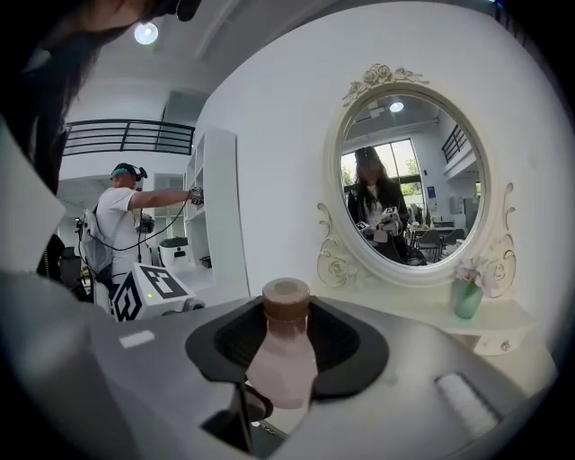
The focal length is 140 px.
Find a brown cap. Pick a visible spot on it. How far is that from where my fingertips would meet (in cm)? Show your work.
Where the fingertips would meet: at (279, 292), depth ~ 10.7 cm
Brown cap: at (286, 296), depth ~ 9.2 cm
Forward = object depth - fingertip depth = 9.2 - 10.7 = -1.5 cm
Right of the fingertips ~ 0.6 cm
Down from the fingertips ~ -0.4 cm
Straight-line distance = sqrt(forward**2 + right**2 + down**2) = sqrt((-1.5)**2 + 0.6**2 + (-0.4)**2) = 1.7 cm
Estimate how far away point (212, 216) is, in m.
0.822
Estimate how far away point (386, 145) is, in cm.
32.9
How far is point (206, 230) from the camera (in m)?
1.291
